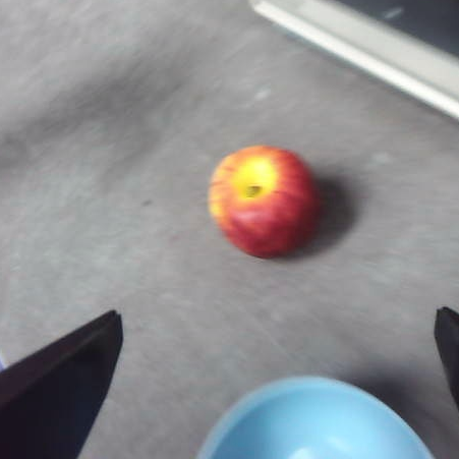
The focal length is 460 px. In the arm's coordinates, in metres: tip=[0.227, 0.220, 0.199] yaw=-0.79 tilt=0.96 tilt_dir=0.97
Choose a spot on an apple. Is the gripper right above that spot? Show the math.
Apple: at (263, 202)
Where the gripper would land: (345, 412)
Offset right in the picture ≈ -0.037 m
Offset up in the picture ≈ 0.113 m
Picture right, in the arm's axes = (cos(yaw), sin(yaw)) = (cos(-0.79), sin(-0.79)) = (0.704, -0.710)
Picture up, in the arm's axes = (-sin(yaw), cos(yaw)) = (0.710, 0.704)
Move = offset right × picture right + offset up × picture up = -0.037 × (0.704, -0.710) + 0.113 × (0.710, 0.704) = (0.054, 0.106) m
Goal = tip + move = (0.227, 0.220) + (0.054, 0.106) = (0.281, 0.326) m
Length of the move = √(0.054² + 0.106²) = 0.119 m
Lined up (within 0.02 m)? 0.119 ≥ 0.02, so no
